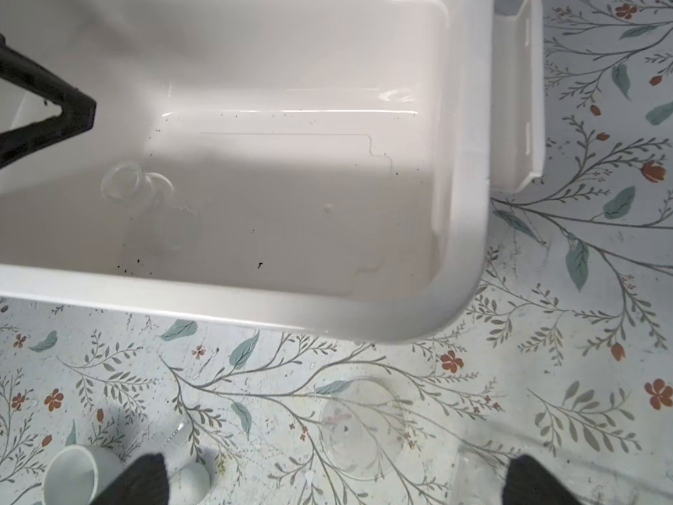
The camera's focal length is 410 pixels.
- If I flick the mortar sideways toward whichever left-or-right border of the image is closest, does it go left or right? Answer in JSON.
- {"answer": "left"}
- If I crop the image to keep only what lies right of the gripper, will the mortar still be in the crop? Answer in JSON.
- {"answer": "no"}
